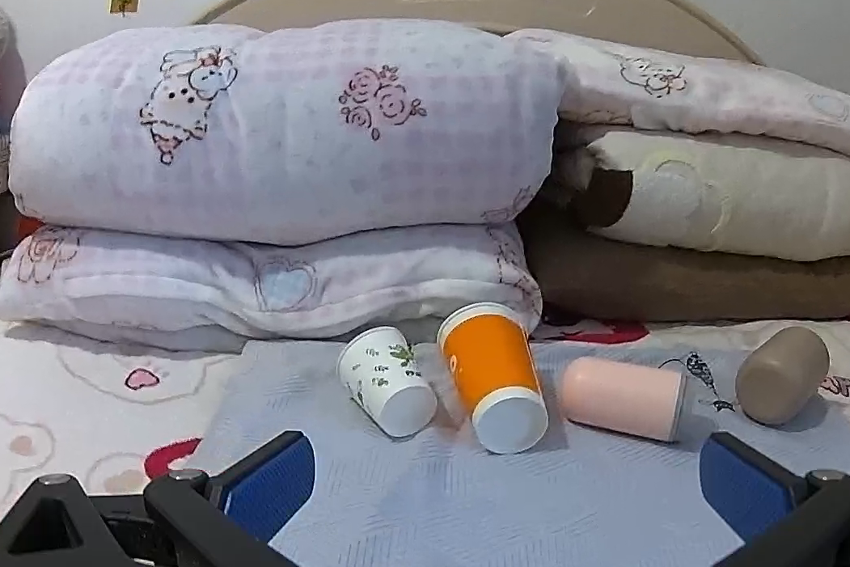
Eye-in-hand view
Question: At which pixel can you see a bed, and how far away, in m? Not visible? Then just say "null".
Answer: (49, 445), 0.415 m

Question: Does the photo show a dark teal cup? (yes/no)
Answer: no

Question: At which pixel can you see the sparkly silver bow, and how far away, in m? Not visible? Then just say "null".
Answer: null

Question: What's the range from the camera to the taupe cup? Not visible? Then just say "null".
Answer: The distance from the camera to the taupe cup is 0.516 m.

Question: At which pixel can you see an orange paper cup, and how far away, in m? Not visible? Then just say "null".
Answer: (493, 377), 0.489 m

Question: Give me the depth of the pink tumbler. Not visible? Then just say "null".
Answer: Relative to the camera, the pink tumbler sits at a depth of 0.503 m.

